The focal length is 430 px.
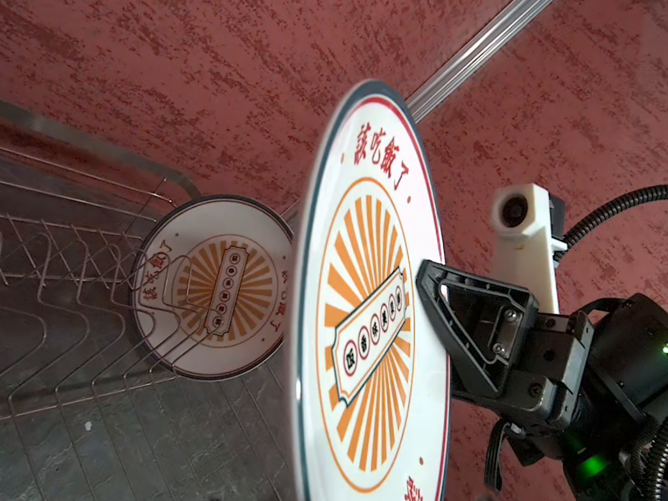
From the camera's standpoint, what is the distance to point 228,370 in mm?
416

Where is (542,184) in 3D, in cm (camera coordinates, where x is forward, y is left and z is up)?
(73.2, -35.5, 10.3)

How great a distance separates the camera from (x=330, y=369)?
0.13m

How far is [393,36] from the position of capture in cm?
66.4

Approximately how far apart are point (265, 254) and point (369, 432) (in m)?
0.31

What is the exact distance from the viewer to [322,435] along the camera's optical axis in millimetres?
120

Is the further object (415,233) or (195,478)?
(195,478)

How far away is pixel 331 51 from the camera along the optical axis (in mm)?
621

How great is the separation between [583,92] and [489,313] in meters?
0.64

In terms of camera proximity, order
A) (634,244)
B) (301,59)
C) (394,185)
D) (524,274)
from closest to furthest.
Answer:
(394,185)
(524,274)
(301,59)
(634,244)

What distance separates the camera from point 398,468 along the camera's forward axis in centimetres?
18.2

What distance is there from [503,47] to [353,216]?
31.06 inches

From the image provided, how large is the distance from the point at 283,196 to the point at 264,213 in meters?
0.39

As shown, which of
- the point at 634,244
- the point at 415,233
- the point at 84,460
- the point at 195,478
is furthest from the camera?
the point at 634,244

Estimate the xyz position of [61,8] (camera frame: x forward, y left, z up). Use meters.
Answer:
(0.407, 0.245, 0.202)

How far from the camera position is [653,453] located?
0.872 feet

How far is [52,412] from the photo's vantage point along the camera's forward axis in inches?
12.85

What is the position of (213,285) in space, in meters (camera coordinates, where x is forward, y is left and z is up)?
(0.451, 0.125, -0.035)

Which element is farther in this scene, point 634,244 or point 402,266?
point 634,244

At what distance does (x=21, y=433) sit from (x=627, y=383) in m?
0.41

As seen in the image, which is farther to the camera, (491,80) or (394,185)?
(491,80)

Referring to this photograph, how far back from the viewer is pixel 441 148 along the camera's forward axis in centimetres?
81.3

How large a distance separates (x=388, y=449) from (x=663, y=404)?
0.719ft
